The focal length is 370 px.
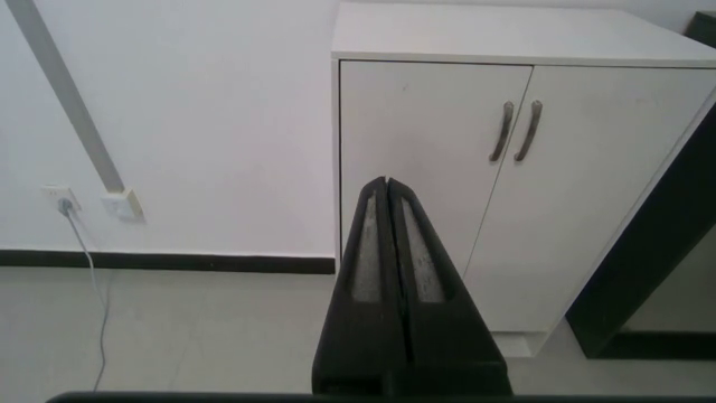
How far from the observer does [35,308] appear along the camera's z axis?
1.142m

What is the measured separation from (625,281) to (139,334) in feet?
4.425

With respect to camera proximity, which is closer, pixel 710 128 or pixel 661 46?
pixel 661 46

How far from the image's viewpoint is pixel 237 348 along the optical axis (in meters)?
1.071

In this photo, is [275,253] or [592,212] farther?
[275,253]

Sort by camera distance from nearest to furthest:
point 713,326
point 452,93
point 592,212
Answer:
1. point 452,93
2. point 592,212
3. point 713,326

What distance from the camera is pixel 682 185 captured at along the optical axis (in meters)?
0.745

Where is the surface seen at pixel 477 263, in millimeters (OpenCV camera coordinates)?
(262, 125, 789)

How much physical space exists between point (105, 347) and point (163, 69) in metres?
0.820

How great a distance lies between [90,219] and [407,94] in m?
1.088

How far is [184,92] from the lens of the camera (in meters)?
0.854

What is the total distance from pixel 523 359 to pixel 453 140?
0.821 m

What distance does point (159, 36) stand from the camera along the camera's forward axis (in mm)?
775

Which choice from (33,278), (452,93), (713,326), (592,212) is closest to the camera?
(452,93)

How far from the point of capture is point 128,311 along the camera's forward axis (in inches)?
45.02

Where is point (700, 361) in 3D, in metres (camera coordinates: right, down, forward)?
(1.046, 0.472, 1.098)

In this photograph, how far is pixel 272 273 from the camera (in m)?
1.253

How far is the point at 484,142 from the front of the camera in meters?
0.588

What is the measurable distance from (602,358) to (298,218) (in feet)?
3.302

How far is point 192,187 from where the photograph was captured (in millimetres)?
1034

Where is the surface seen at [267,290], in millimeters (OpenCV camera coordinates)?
(-291, 281, 1208)

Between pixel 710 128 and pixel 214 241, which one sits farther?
pixel 214 241

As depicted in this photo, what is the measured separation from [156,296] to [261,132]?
68.3 cm
